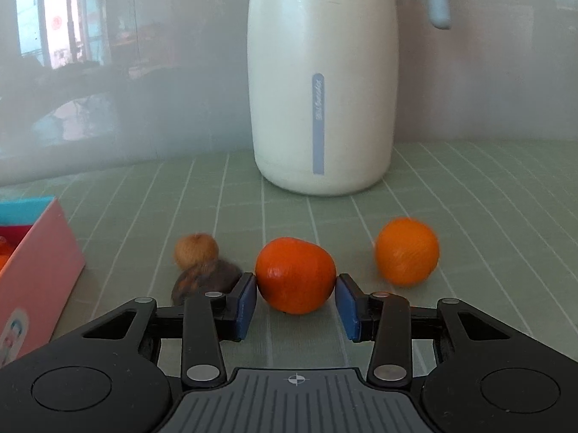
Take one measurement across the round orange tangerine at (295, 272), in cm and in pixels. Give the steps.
True size ~ 3.3 cm
Edges: (284, 312), (304, 241)
Size in the image = sqrt((304 - 284)**2 + (312 - 241)**2) = 74 px
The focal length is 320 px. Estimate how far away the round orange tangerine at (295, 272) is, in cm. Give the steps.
Distance = focal length * true size / size in the image = 320 * 3.3 / 74 = 14.3 cm
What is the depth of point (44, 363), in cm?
5.0
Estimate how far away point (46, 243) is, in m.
0.149
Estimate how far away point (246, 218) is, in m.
0.240
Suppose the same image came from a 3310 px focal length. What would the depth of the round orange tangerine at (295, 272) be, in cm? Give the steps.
Distance = focal length * true size / size in the image = 3310 * 3.3 / 74 = 147.6 cm
